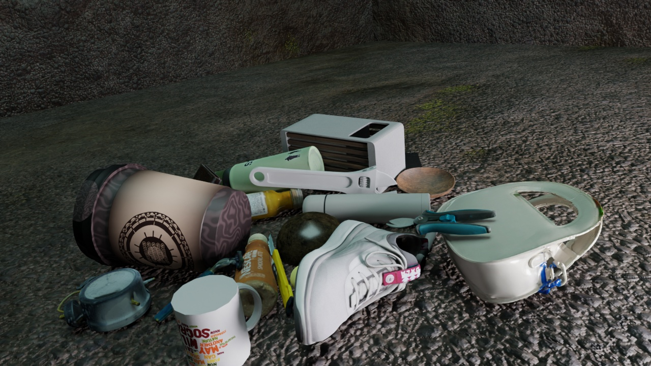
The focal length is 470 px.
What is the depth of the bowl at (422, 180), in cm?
91.6
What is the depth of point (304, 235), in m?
0.736
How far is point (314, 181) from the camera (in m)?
0.856
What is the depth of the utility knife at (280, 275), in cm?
70.0
